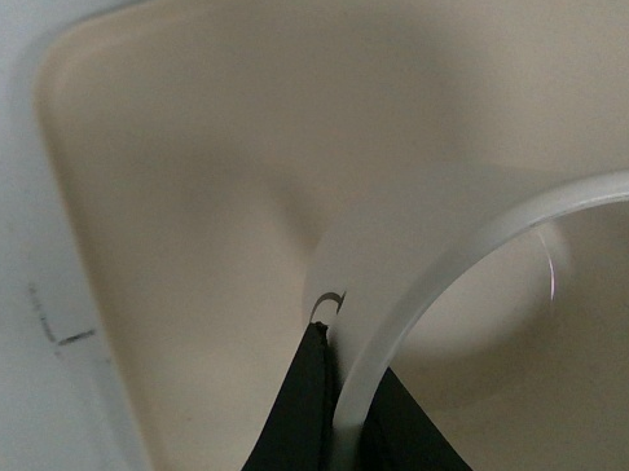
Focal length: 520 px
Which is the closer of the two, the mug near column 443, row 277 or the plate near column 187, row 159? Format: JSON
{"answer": "mug"}

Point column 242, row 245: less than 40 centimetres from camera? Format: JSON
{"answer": true}

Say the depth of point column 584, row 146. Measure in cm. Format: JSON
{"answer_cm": 22.9}

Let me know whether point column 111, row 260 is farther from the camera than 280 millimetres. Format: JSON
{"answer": false}

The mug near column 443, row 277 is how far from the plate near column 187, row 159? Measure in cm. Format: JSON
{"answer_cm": 16.7}

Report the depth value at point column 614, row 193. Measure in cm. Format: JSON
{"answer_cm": 7.2}

